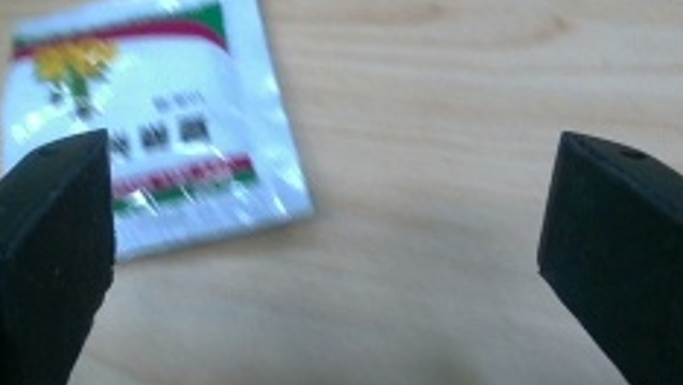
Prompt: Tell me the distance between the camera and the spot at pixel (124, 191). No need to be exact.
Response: about 136 millimeters

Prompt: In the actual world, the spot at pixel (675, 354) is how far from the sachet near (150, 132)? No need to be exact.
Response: about 108 millimeters

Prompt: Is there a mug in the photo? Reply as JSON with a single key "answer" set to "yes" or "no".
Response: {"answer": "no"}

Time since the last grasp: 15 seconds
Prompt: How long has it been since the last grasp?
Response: It has been 15 seconds since the last grasp.

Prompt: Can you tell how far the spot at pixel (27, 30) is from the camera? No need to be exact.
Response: about 167 millimeters

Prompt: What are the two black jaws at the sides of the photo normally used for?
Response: gripping and holding objects

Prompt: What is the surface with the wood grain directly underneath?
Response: a shiny printed packet

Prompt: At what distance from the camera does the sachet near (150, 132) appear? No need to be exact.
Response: about 141 millimeters

